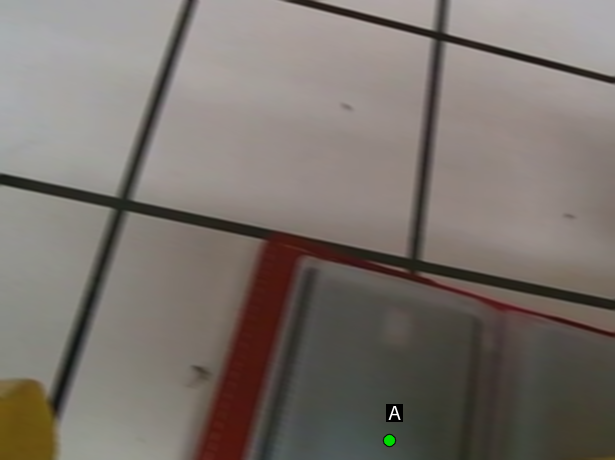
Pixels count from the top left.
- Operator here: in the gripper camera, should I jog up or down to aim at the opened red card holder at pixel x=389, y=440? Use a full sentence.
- In image space, the end effector points at the opened red card holder at pixel x=389, y=440 after moving down.
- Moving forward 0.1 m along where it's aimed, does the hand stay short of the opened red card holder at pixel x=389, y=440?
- Nope
